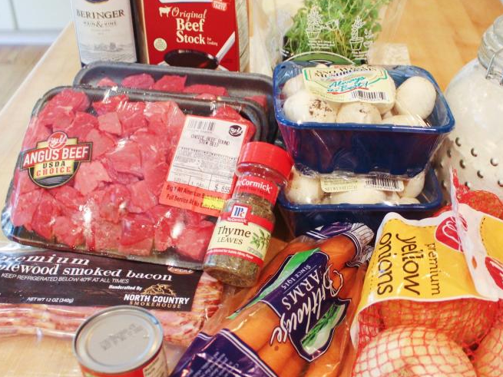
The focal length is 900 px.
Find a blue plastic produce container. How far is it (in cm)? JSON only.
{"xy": [362, 137], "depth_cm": 71.7}
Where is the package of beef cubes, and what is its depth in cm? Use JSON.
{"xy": [126, 174], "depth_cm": 75.4}
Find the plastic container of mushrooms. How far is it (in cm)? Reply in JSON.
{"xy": [362, 120], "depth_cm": 72.0}
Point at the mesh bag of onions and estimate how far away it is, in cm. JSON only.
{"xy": [476, 331], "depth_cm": 63.7}
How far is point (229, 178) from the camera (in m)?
0.746
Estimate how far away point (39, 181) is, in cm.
75.0
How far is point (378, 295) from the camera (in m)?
0.629
